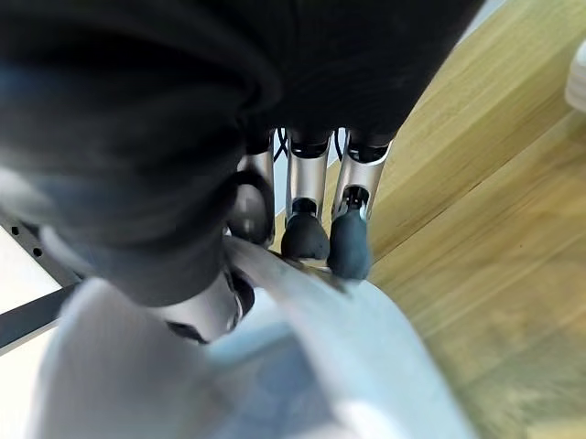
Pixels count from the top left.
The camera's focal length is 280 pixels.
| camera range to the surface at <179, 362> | 130 mm |
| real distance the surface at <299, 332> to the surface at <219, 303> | 27 mm |
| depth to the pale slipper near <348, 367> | 103 mm |
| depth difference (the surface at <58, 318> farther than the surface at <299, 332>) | 161 mm |
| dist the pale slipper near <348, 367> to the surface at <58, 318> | 273 mm |
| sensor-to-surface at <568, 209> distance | 124 mm |
